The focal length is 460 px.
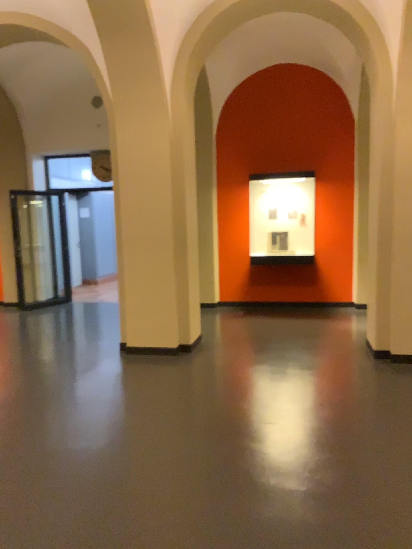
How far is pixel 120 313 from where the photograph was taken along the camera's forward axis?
492 cm

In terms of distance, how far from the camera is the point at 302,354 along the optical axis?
187 inches

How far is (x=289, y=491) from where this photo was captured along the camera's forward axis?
245 centimetres

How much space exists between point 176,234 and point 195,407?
6.52 ft

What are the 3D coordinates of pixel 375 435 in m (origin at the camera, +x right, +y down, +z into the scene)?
(1.12, 1.10, 3.05)

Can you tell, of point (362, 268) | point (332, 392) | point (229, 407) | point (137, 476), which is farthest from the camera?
point (362, 268)

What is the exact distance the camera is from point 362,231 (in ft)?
15.1

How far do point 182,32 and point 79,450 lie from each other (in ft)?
12.4

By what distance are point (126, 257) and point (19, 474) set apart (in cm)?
251

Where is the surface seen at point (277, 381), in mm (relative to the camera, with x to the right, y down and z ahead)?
(626, 989, 4031)

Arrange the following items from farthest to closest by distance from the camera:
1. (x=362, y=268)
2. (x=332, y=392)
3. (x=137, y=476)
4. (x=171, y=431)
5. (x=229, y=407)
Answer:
(x=362, y=268)
(x=332, y=392)
(x=229, y=407)
(x=171, y=431)
(x=137, y=476)

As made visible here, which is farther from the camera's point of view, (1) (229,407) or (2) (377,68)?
(2) (377,68)

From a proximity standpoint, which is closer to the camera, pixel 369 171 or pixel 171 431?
pixel 171 431

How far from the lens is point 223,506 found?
7.68 ft

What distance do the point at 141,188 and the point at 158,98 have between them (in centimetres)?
91

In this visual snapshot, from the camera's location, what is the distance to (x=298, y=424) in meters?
3.22

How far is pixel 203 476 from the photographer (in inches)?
103

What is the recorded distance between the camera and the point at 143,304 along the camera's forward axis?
193 inches

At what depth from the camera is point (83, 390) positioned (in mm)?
3959

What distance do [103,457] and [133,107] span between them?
3.24m

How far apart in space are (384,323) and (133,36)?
364cm

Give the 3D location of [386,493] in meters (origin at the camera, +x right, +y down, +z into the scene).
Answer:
(0.95, 1.17, 2.41)

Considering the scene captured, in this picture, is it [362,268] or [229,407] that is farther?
[362,268]
